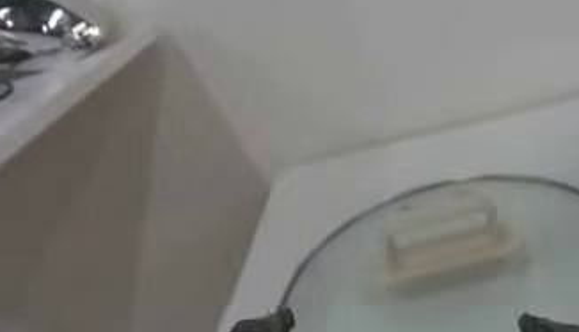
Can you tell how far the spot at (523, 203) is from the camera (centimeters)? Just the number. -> 48.5
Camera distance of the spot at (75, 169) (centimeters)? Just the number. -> 77.5
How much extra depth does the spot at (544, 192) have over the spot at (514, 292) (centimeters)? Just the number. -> 8.3
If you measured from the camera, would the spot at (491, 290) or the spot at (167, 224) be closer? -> spot at (491, 290)
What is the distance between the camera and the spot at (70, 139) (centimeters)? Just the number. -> 75.4
